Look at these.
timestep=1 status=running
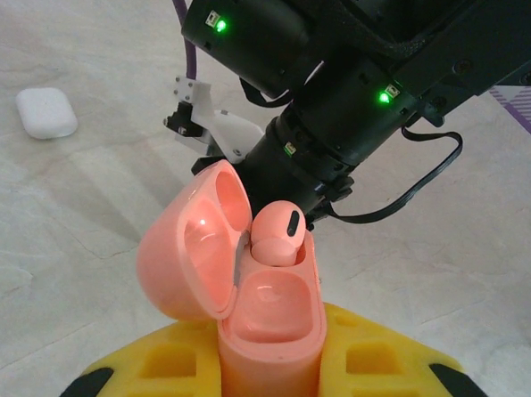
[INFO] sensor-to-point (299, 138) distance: 20 cm.
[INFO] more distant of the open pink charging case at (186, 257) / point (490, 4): Point (490, 4).
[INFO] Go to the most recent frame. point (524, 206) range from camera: 52 cm.
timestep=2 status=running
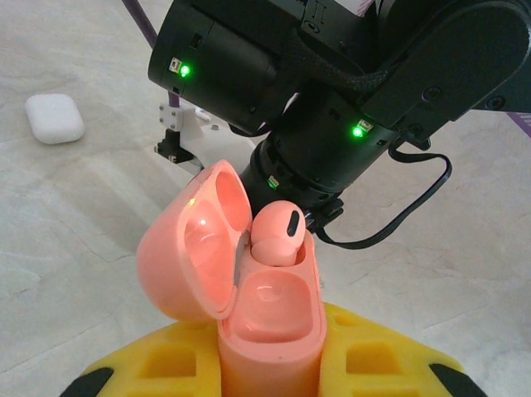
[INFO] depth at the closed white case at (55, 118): 33 cm.
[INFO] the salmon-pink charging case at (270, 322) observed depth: 7 cm.
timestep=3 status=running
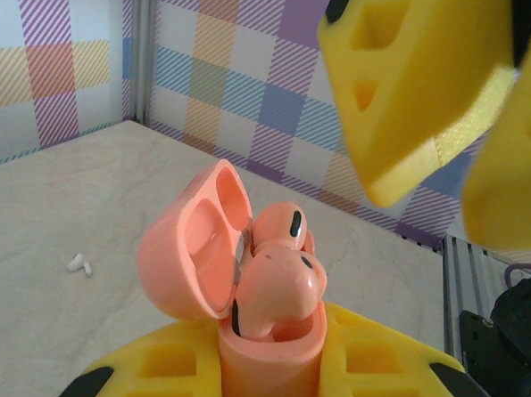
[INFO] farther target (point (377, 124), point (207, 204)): Point (207, 204).
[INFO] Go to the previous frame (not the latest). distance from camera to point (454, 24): 11 cm.
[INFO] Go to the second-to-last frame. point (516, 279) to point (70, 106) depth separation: 8 cm.
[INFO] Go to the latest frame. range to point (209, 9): 69 cm.
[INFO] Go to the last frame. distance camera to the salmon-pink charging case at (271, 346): 6 cm.
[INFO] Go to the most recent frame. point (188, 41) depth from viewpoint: 74 cm.
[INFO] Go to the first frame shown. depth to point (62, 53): 41 cm.
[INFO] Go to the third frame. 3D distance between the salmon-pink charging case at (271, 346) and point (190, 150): 71 cm.
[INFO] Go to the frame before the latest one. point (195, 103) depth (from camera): 17 cm.
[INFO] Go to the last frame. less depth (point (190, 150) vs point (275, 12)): Point (275, 12).
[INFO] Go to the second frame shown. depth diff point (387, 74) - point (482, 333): -23 cm.
